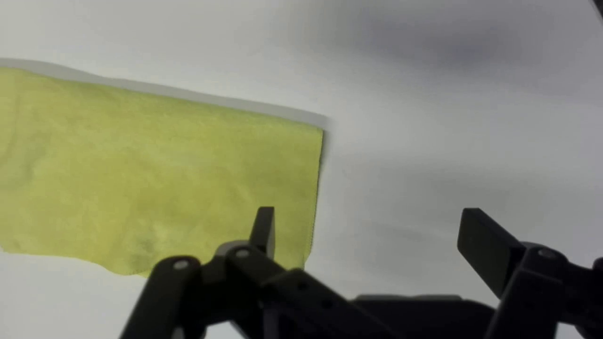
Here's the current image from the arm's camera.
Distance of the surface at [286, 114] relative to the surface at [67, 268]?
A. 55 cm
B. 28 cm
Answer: B. 28 cm
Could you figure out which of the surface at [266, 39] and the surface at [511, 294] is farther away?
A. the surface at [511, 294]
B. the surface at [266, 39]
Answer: B. the surface at [266, 39]
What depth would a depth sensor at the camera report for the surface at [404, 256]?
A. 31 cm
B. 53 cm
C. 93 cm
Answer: A. 31 cm
